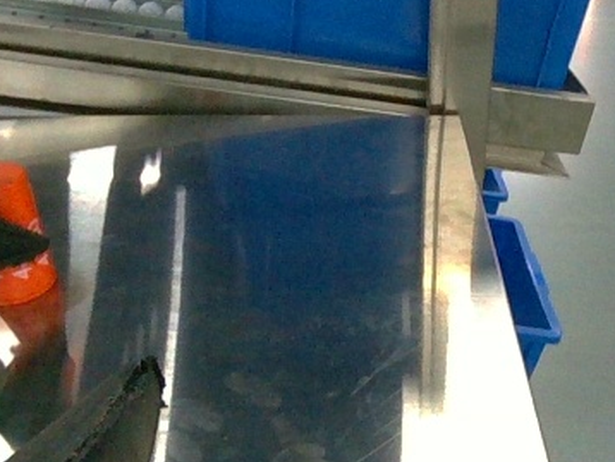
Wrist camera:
Of the capacitor @ [19, 210] and pixel [122, 399], the shallower in depth is pixel [122, 399].
Of the two, pixel [502, 30] and pixel [234, 421], the one nearest the camera is pixel [234, 421].
For pixel [464, 9] versus pixel [545, 308], closer to the camera is pixel [464, 9].
Seen from the camera, pixel [411, 136] lies at a depth of 695 mm.
The distance between the lens and pixel [392, 110] is 755 mm.
The distance of pixel [464, 9] from the capacitor @ [19, 210] is about 453 mm.
